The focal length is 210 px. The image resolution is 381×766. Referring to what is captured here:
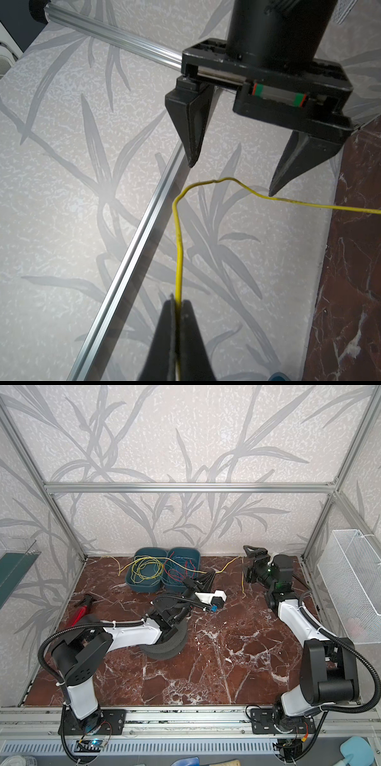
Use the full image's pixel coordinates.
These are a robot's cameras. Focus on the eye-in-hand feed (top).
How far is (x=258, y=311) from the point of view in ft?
1.56

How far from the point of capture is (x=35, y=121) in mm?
556

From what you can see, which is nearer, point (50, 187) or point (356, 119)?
point (50, 187)

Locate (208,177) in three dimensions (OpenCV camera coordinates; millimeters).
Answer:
(44, -30, 560)

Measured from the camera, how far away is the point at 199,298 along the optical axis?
47.3cm

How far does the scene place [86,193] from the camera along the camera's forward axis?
51.6cm

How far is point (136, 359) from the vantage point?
427 mm

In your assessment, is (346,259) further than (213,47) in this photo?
Yes

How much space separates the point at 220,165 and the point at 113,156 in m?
0.28

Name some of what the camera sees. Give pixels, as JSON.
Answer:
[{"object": "cables", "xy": [337, 206]}]

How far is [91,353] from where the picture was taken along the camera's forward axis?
391mm

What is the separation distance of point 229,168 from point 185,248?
0.23 meters

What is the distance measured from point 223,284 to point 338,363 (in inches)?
8.50

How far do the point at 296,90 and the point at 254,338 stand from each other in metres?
0.48

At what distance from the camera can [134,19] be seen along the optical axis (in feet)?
1.95

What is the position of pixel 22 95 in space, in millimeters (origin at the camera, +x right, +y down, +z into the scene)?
(-471, -249, 573)

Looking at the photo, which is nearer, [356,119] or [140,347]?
[140,347]

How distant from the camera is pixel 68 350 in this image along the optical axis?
41.8 cm
